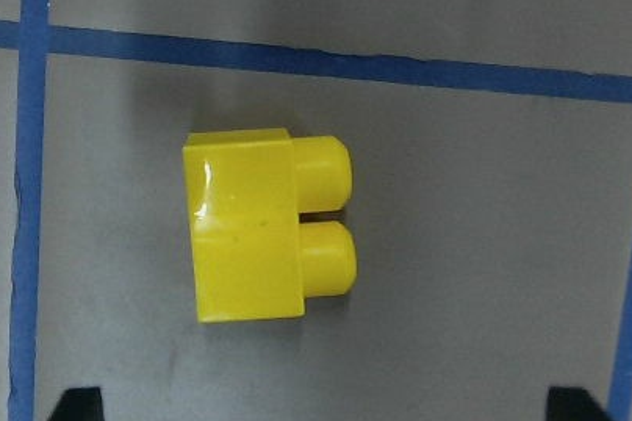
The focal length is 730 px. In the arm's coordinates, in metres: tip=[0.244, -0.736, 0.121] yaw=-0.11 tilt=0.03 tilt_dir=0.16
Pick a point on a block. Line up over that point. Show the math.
Block: pixel (262, 248)
Where the gripper would land: (303, 280)
Offset right in the picture ≈ -0.014 m
Offset up in the picture ≈ 0.011 m
Picture right, in the arm's axes = (cos(yaw), sin(yaw)) = (cos(-0.11), sin(-0.11)) = (0.994, -0.110)
Picture up, in the arm's axes = (-sin(yaw), cos(yaw)) = (0.110, 0.994)
Move = offset right * picture right + offset up * picture up = -0.014 * (0.994, -0.110) + 0.011 * (0.110, 0.994) = (-0.013, 0.012) m
New position = tip + move = (0.244, -0.736) + (-0.013, 0.012) = (0.231, -0.724) m
Length of the move = sqrt((-0.013)^2 + 0.012^2) = 0.018 m
Lined up before moving (within 0.02 m)? 0.018 < 0.02, so yes
